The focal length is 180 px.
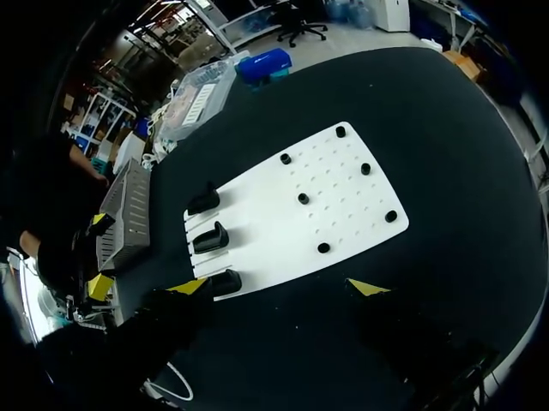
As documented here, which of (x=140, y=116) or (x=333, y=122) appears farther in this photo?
(x=140, y=116)

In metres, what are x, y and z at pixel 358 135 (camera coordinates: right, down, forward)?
(0.103, -0.102, 0.199)

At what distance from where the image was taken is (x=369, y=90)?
0.692 ft

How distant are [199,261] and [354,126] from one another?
30.1cm

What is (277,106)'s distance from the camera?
269 millimetres

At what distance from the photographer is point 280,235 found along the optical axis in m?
0.212

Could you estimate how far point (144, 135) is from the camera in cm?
214.5

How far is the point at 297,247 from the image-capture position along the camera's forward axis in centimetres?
20.2

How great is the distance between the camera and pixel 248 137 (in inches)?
10.88

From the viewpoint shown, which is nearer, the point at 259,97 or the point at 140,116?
the point at 259,97

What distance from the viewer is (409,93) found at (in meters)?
0.182

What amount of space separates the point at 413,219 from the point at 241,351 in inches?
11.33

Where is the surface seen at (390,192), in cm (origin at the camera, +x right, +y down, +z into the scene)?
(12.5, -2.5, 17.2)

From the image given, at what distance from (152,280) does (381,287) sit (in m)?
0.427

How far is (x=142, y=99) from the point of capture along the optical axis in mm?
2119

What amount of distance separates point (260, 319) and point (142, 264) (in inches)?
13.28

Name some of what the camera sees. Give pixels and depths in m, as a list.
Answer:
- cases [210, 239]: 0.216 m
- board [343, 206]: 0.191 m

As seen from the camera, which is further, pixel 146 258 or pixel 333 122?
pixel 146 258
